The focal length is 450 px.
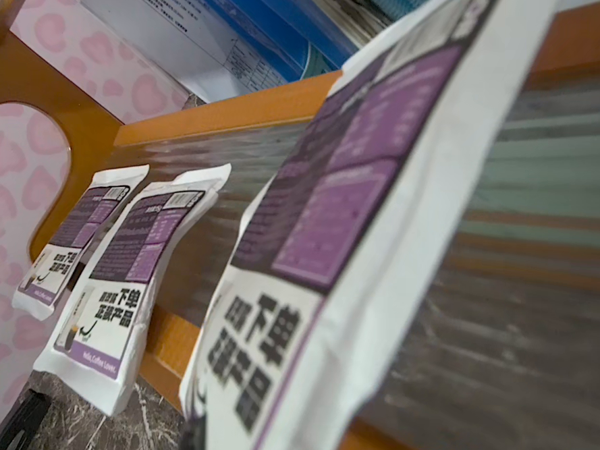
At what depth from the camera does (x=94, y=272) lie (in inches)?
9.84

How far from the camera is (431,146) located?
0.072 m

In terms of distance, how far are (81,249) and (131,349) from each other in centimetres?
12.9

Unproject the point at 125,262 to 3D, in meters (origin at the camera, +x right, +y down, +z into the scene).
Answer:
(-0.093, 0.018, 0.230)

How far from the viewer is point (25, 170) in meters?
0.675

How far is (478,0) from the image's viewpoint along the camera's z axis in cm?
8.4

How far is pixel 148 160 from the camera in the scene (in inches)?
13.05

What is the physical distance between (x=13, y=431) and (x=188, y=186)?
518 mm

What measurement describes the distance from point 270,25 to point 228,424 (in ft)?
1.090

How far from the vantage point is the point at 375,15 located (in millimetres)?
251

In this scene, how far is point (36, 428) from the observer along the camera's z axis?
56.7 cm

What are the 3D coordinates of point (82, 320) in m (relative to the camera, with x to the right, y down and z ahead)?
(-0.114, 0.047, 0.225)

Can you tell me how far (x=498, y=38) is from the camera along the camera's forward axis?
73 millimetres

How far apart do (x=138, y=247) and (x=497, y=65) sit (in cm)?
19.6

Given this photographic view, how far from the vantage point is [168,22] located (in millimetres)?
348

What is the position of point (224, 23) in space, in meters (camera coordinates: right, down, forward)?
(-0.066, -0.161, 0.371)
